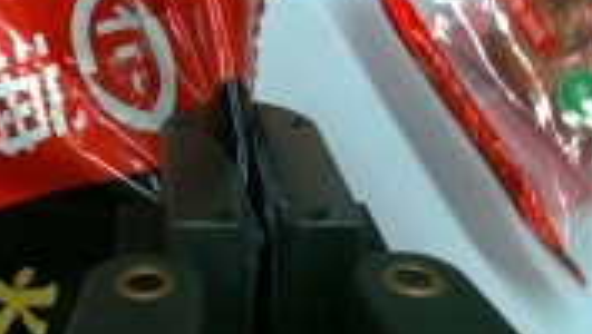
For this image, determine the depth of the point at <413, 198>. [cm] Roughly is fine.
24cm.
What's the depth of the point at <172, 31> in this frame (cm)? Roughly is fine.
13cm.
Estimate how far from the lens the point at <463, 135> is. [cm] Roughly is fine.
25cm.
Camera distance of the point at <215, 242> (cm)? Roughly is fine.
8cm.
